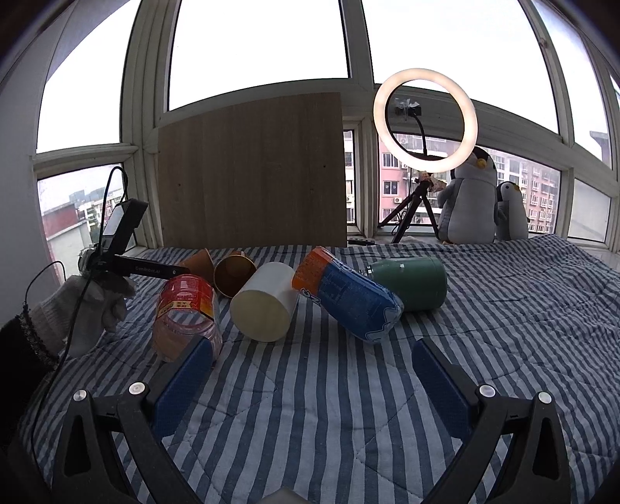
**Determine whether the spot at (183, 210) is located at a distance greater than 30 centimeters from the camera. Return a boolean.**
True

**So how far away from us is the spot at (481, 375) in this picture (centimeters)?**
It's roughly 19.0 centimeters from the lens.

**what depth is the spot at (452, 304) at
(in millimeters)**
Somewhere near 321 millimeters.

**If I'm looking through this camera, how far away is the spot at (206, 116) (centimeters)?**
Depth: 52.3 centimeters.

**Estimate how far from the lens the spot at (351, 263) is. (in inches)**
Estimated at 18.9 inches.

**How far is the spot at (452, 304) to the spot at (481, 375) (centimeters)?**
It comes to 14.8 centimeters.

